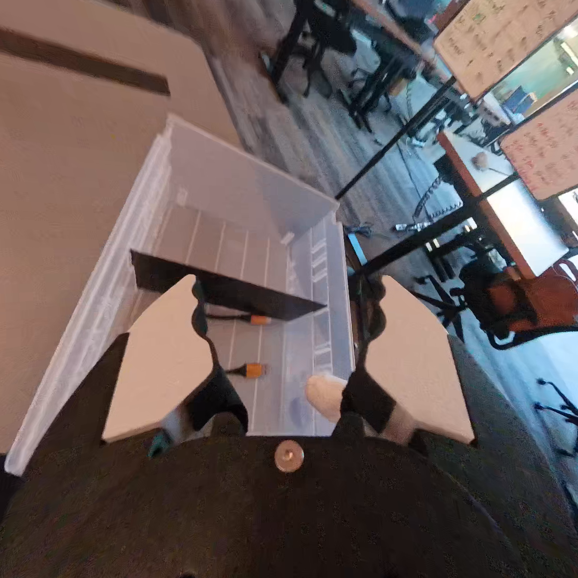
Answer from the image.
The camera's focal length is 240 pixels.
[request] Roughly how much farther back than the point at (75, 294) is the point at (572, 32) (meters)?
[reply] 3.19 metres
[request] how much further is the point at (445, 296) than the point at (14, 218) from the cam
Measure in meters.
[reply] 1.61 metres
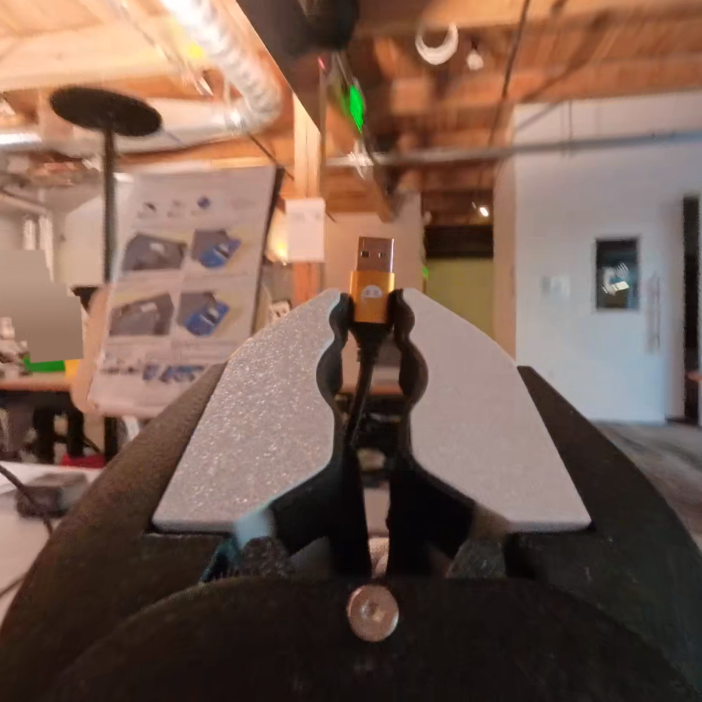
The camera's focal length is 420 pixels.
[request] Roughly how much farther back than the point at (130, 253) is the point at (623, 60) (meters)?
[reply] 2.77 metres
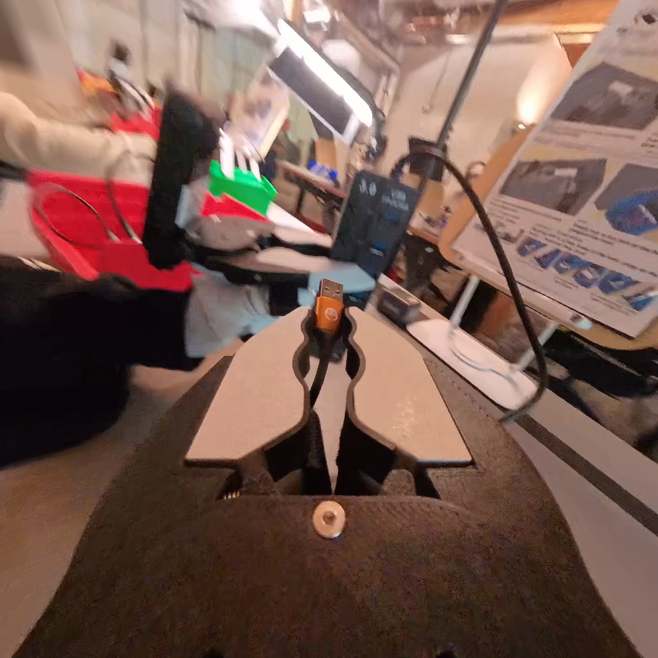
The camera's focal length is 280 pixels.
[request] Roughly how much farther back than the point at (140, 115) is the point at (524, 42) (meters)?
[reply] 2.70 metres
